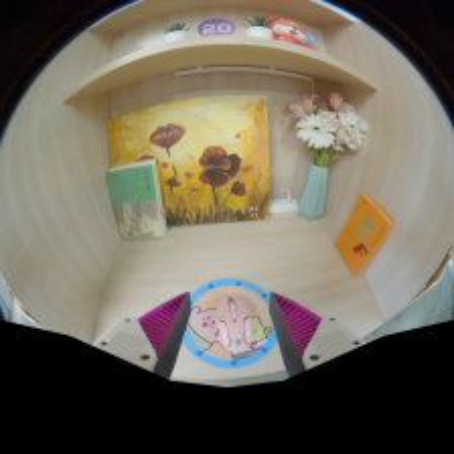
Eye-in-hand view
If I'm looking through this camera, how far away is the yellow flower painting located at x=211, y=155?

47 centimetres.

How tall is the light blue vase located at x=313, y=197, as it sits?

19 centimetres.

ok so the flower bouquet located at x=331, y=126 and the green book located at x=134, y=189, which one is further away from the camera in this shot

The green book.

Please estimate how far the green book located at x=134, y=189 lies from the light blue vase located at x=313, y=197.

55 centimetres.

